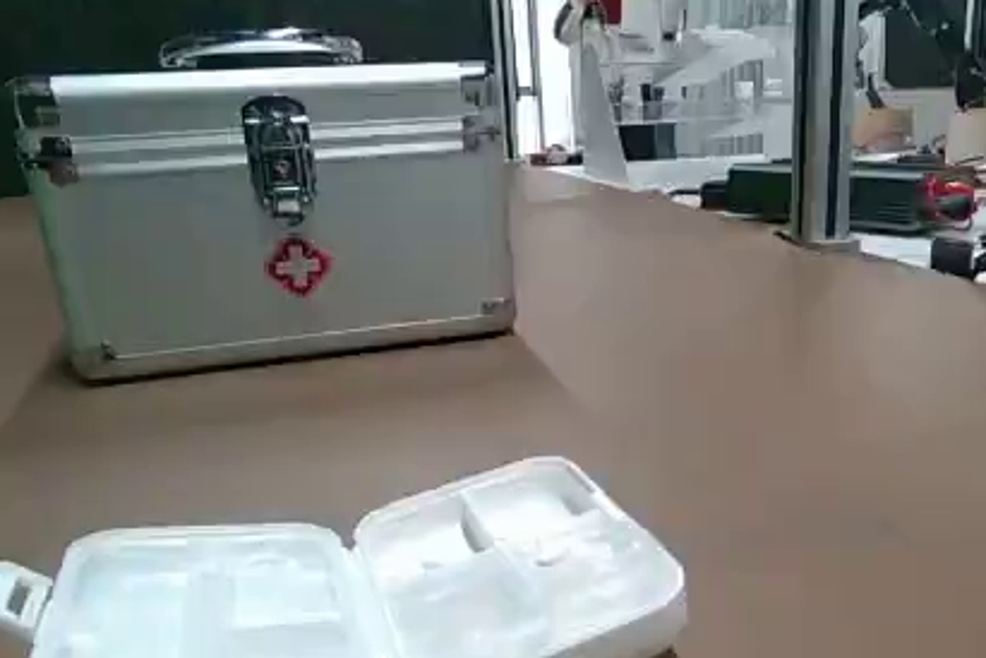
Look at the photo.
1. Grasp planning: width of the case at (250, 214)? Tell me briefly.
Maybe 15.5 centimetres.
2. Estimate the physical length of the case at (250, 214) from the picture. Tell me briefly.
Estimated 24.1 centimetres.
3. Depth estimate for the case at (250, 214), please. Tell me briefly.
49.8 centimetres from the camera.
